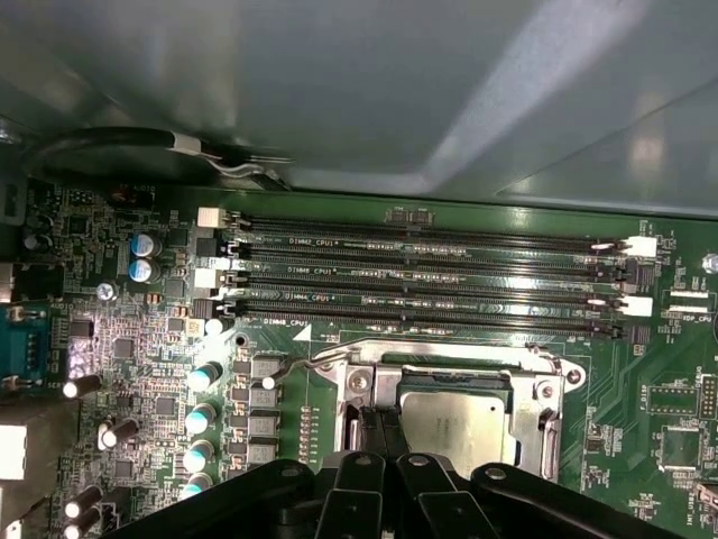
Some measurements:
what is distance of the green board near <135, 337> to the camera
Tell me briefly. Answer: Roughly 16.6 cm from the viewpoint.
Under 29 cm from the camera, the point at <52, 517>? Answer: yes
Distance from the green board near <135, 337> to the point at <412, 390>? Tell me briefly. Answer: Straight line: 10.5 cm.
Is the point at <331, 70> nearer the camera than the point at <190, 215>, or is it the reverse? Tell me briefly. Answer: The point at <331, 70> is in front.
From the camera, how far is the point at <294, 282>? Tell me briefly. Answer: Estimated at 16.6 cm.
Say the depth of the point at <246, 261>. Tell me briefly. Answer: The point at <246, 261> sits about 16.4 cm away.
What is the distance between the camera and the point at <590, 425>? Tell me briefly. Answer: It's roughly 17.2 cm from the lens.
